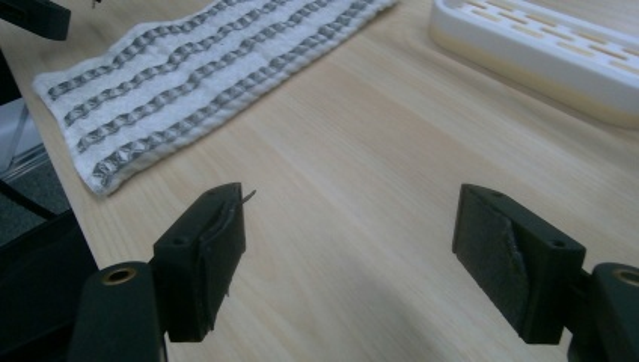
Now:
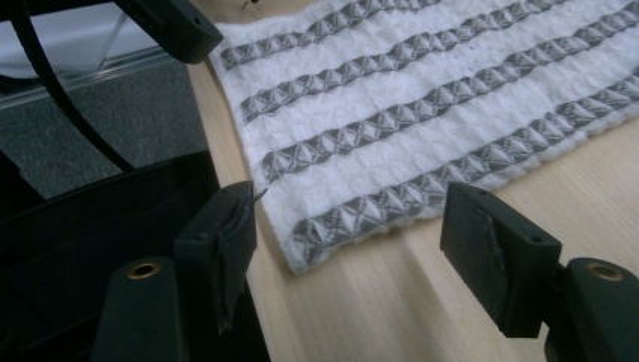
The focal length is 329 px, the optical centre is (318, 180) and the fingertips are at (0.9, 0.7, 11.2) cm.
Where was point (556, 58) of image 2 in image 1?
[270, 35]
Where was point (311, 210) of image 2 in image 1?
[103, 157]
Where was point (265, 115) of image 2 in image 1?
[80, 119]
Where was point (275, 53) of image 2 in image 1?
[87, 82]
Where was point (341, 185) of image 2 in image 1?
[124, 140]
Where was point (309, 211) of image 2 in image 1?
[101, 157]
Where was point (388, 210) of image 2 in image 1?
[150, 144]
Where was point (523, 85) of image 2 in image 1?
[249, 56]
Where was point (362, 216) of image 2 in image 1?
[133, 150]
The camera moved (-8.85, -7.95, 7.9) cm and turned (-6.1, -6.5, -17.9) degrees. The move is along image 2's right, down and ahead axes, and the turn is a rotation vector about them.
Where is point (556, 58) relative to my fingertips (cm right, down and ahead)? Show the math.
Same point in image 1: (270, 35)
Lens distortion: small
With the camera's turn undone = (270, 35) rotated by (6.1, 6.5, 17.9) degrees = (360, -11)
Disparity in x = 360 - 556 = -196 px
Pixels from centre = 360 - 318 = 42 px
Depth = (focal length * move right - pixels from centre * move ahead) / disparity = (329 * (-8.85) - 42 * 7.9) / (-196) = (-2911.65 - 331.8) / (-196) = -3243.45 / (-196) = 16.5 cm
Right of the camera: about 12.1 cm
Down from the camera: about -6.2 cm
Offset = (right, down, depth) - fingertips = (12.1, -6.2, 16.5) - (0.9, 0.7, 11.2) = (11.2, -6.9, 5.3) cm
Would the fingertips close on that exact spot? no
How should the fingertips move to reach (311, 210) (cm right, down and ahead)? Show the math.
Same point in image 1: (103, 157)
Lens distortion: small
With the camera's turn undone = (103, 157) rotated by (6.1, 6.5, 17.9) degrees = (170, 67)
Disparity in y = 67 - 210 = -143 px
Pixels from centre = 67 - 180 = -113 px
Depth = (focal length * move down - pixels from centre * move ahead) / disparity = (329 * (-7.95) - (-113) * 7.9) / (-143) = (-2615.55 - (-892.7)) / (-143) = -1722.85 / (-143) = 12.0 cm
Right of the camera = (x - centre x) * depth / focal length = (311 - 318) * 12.0 / 329 = -0.3 cm
Down from the camera = (y - centre y) * depth / focal length = (210 - 180) * 12.0 / 329 = 1.1 cm
Offset = (right, down, depth) - fingertips = (-0.3, 1.1, 12.0) - (0.9, 0.7, 11.2) = (-1.2, 0.4, 0.8) cm
Would the fingertips close on that exact spot? maybe
